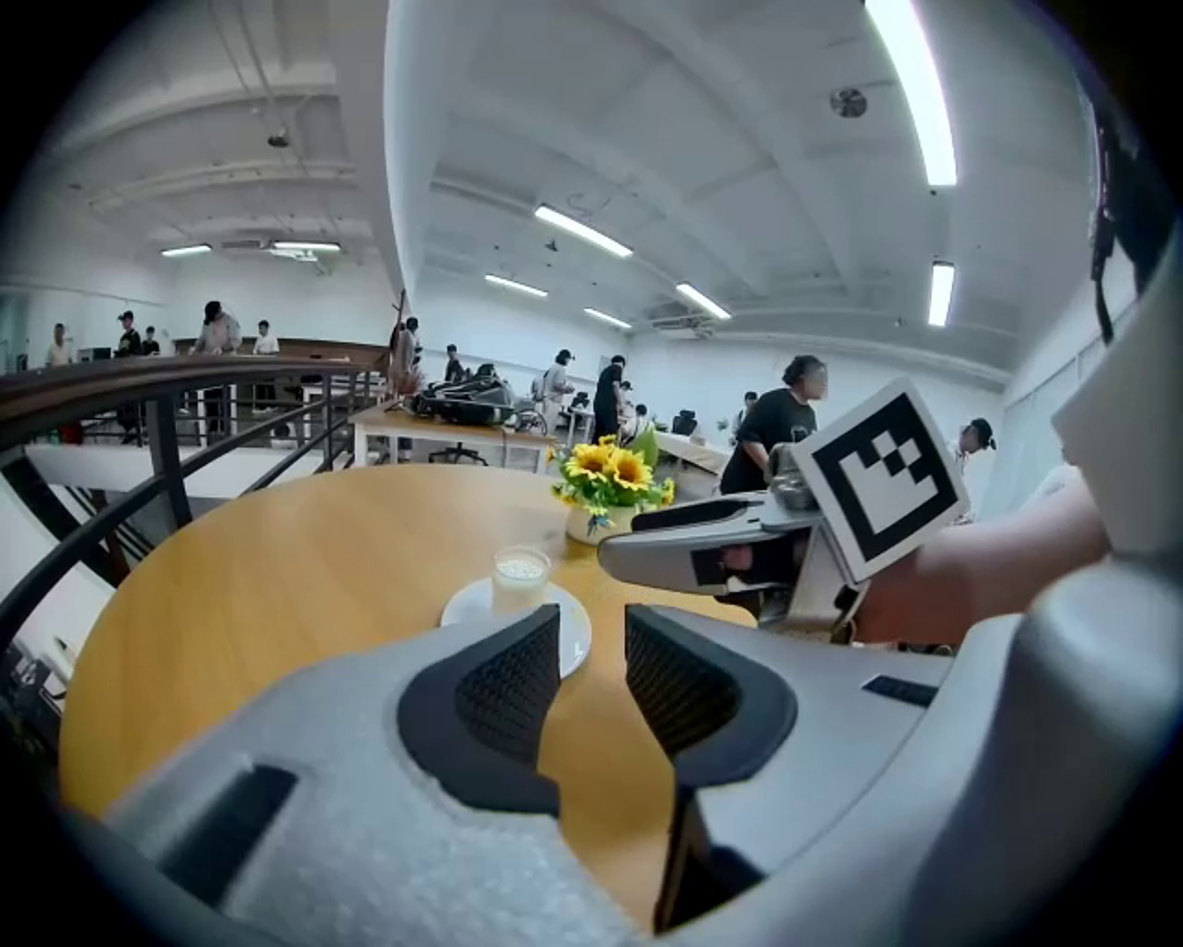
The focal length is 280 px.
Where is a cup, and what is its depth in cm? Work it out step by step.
Position in the image: (520, 566)
Opposite edges: (492, 579), (548, 579)
Size in the image = 548 - 492 = 56 px
Real size: about 5.2 cm
Depth = focal length * real size / size in the image = 280 * 5.2 / 56 = 26.0 cm
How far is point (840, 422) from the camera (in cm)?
9.3
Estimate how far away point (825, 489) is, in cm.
9.4
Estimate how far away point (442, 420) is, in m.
1.290
